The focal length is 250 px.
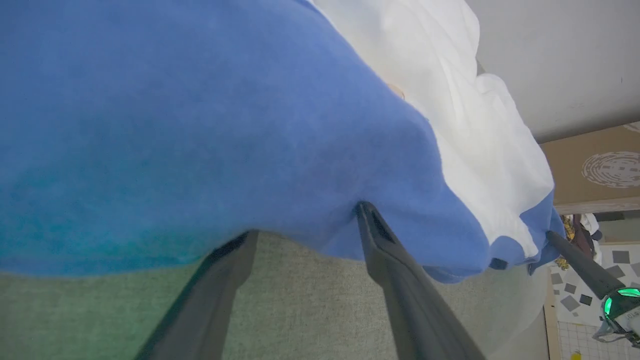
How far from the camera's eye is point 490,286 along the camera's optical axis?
26.0cm

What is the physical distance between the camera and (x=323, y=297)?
0.127 meters

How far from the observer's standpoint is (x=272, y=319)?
0.363 feet

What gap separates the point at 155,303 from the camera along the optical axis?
0.086 metres

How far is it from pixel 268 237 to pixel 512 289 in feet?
1.145

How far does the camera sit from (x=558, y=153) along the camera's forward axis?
0.859 meters

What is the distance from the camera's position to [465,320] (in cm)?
21.6

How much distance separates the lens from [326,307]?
12.8 centimetres

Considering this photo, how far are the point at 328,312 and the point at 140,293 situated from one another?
0.087 meters

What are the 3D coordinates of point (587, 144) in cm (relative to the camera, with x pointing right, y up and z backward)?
(92.6, 10.2, -79.6)

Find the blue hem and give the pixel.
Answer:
[200, 150]

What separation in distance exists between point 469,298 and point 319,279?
187 mm

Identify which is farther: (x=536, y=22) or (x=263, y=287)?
(x=536, y=22)

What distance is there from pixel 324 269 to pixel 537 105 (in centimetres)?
103.6

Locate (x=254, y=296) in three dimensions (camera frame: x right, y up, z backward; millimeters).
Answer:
(-27, -53, -107)

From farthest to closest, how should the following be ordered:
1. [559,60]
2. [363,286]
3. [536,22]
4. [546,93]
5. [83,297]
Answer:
[546,93]
[559,60]
[536,22]
[363,286]
[83,297]

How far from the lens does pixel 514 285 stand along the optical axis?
30.8cm

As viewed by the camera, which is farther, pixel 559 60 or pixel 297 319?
pixel 559 60

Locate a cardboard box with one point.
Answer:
(595, 170)
